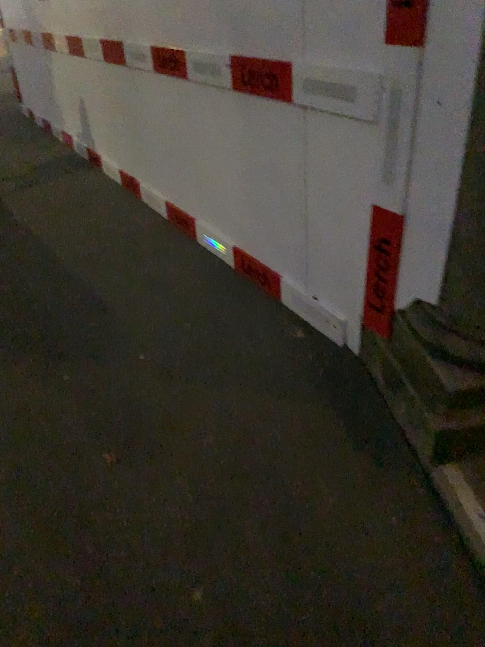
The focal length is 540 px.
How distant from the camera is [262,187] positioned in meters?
2.59

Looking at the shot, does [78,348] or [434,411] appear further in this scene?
[78,348]

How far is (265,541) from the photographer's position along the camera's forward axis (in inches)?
62.9

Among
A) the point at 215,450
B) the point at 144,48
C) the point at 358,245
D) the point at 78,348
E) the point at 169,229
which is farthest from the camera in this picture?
the point at 169,229

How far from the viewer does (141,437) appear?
201 cm

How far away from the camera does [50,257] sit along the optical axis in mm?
3416

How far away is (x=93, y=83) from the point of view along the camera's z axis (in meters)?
4.49

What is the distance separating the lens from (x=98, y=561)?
5.19ft

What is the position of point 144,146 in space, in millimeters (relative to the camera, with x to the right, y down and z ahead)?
(-706, -1230, 3877)

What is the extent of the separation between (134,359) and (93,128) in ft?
11.0

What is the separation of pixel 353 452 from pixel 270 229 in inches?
48.6

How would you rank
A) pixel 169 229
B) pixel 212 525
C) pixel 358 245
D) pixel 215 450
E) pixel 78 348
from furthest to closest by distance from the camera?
pixel 169 229, pixel 78 348, pixel 358 245, pixel 215 450, pixel 212 525

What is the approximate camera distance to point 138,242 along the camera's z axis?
11.6 feet

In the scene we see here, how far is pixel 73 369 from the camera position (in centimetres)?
238

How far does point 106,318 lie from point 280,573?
162 centimetres

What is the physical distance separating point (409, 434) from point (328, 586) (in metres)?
0.60

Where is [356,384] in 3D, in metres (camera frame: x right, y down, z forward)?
(0.46, 0.27, 2.17)

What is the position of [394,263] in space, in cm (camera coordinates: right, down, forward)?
(54, -19, 190)

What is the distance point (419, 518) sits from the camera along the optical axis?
1608 millimetres

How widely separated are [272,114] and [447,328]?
121 centimetres

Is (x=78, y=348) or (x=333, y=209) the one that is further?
(x=78, y=348)

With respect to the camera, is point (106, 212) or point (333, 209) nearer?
point (333, 209)

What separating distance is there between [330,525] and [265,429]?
46 cm
